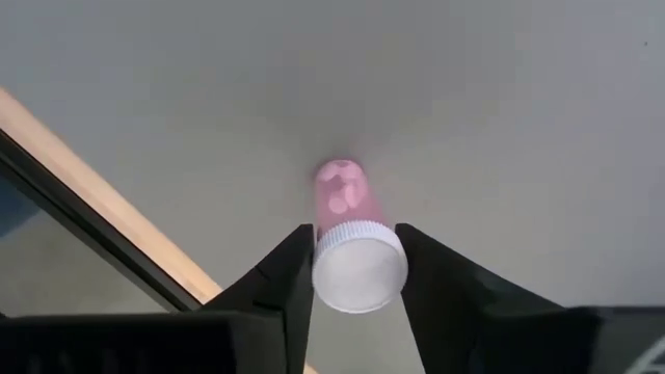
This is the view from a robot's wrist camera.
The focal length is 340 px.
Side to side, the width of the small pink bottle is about 0.021 m.
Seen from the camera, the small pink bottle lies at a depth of 0.086 m.
